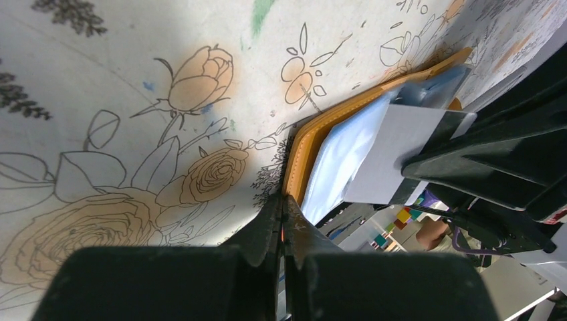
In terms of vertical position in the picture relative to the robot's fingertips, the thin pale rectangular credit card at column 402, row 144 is further up.
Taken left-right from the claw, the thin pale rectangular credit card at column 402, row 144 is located 0.07 m to the right.
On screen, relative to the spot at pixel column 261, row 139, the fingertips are lower.
